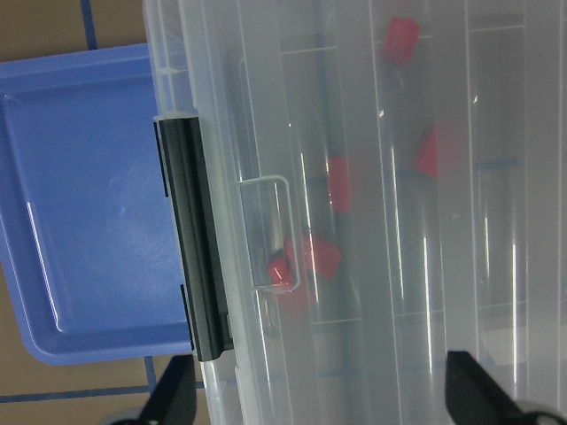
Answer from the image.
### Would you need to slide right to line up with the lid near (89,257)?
No

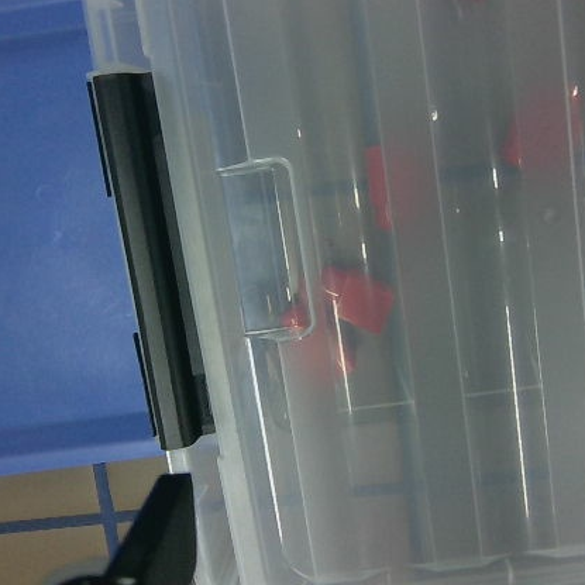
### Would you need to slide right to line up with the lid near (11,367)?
No

